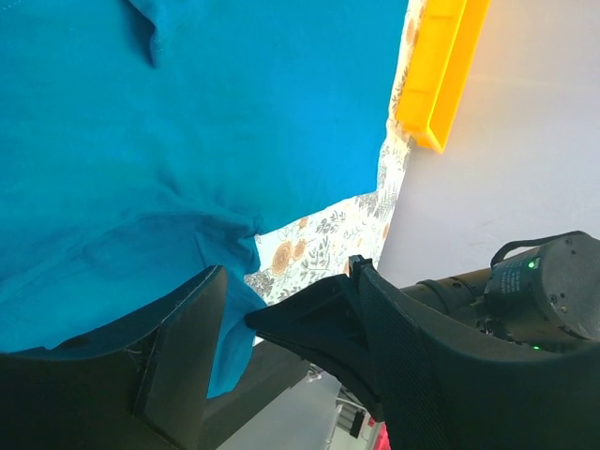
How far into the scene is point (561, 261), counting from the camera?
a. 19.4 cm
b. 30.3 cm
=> a
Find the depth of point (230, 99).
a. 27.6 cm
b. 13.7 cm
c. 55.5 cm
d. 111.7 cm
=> a
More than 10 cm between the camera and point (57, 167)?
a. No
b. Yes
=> b
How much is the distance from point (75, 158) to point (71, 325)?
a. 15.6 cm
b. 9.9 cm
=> b
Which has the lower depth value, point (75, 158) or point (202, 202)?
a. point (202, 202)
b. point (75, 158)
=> b
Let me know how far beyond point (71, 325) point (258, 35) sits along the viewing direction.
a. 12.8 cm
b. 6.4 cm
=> b
